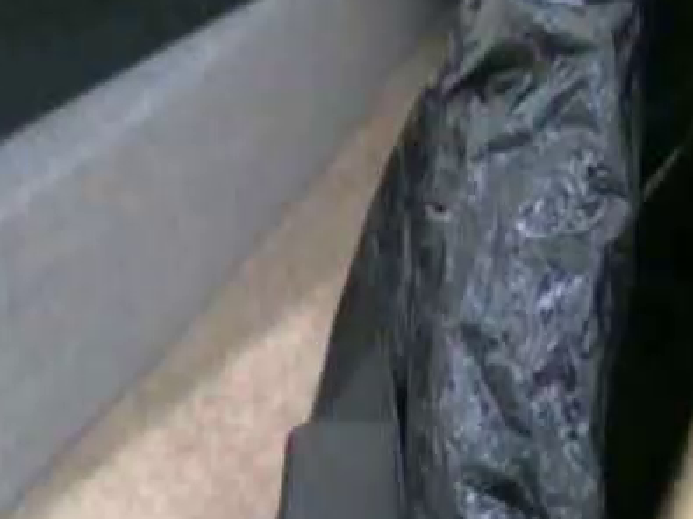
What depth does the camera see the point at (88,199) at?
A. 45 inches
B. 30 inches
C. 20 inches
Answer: C. 20 inches
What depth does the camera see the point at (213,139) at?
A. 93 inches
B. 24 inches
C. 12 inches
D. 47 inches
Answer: B. 24 inches
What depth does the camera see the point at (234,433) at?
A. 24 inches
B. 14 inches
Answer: A. 24 inches
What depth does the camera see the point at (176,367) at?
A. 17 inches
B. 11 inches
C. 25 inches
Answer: C. 25 inches
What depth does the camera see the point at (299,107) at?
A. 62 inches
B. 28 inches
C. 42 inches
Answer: B. 28 inches
